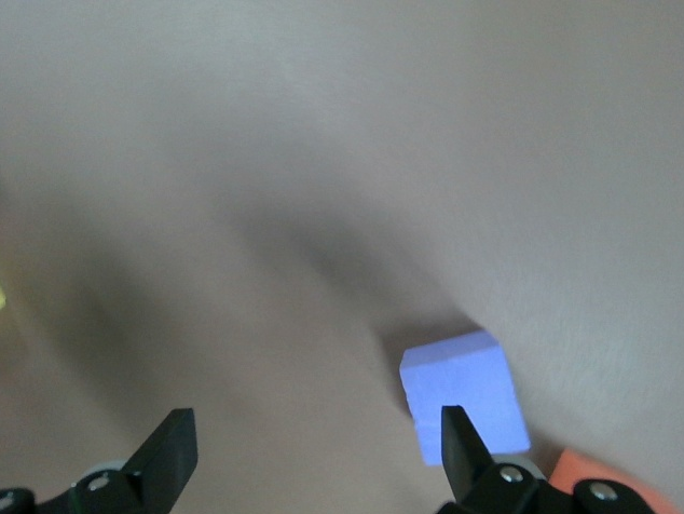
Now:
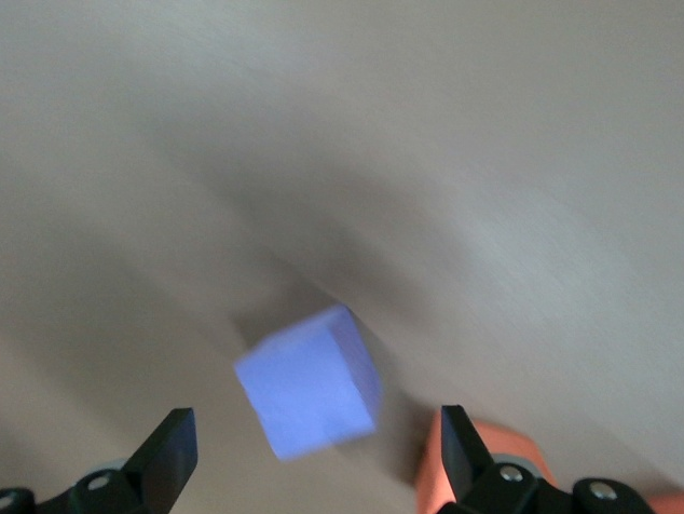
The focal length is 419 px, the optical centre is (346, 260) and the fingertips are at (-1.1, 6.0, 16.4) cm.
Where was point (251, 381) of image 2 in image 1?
[416, 386]
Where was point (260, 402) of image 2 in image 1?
[419, 407]
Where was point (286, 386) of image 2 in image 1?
[450, 395]
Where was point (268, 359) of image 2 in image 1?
[437, 367]
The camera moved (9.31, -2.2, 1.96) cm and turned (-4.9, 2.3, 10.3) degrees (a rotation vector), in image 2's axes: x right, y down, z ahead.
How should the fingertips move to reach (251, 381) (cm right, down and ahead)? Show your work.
In image 1: (416, 386)
Lens distortion: small
Corrected for the turn = (416, 386) rotated by (4.9, -2.3, -10.3) degrees = (415, 335)
Parallax in x = 415 - 251 = 164 px
Pixels from centre = 415 - 346 = 69 px
Depth = (focal length * move right - pixels from centre * move ahead) / parallax = (419 * 9.31 - 69 * 1.96) / 164 = (3900.89 - 135.24) / 164 = 3765.65 / 164 = 23.0 cm
Right of the camera = (x - centre x) * depth / focal length = (251 - 346) * 23.0 / 419 = -5.2 cm
Down from the camera = (y - centre y) * depth / focal length = (381 - 260) * 23.0 / 419 = 6.6 cm
From the fingertips = (right, down, depth) - fingertips = (-5.2, 6.6, 23.0) - (-1.1, 6.0, 16.4) = (-4.1, 0.6, 6.6) cm
Between the fingers? no
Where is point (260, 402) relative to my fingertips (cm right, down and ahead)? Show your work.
In image 1: (419, 407)
Lens distortion: small
Corrected for the turn = (419, 407) rotated by (4.9, -2.3, -10.3) degrees = (421, 354)
Parallax in x = 421 - 260 = 161 px
Pixels from centre = 421 - 346 = 75 px
Depth = (focal length * move right - pixels from centre * move ahead) / parallax = (419 * 9.31 - 75 * 1.96) / 161 = (3900.89 - 147) / 161 = 3753.89 / 161 = 23.3 cm
Right of the camera = (x - centre x) * depth / focal length = (260 - 346) * 23.3 / 419 = -4.8 cm
Down from the camera = (y - centre y) * depth / focal length = (402 - 260) * 23.3 / 419 = 7.9 cm
From the fingertips = (right, down, depth) - fingertips = (-4.8, 7.9, 23.3) - (-1.1, 6.0, 16.4) = (-3.7, 1.9, 6.9) cm
Between the fingers? no
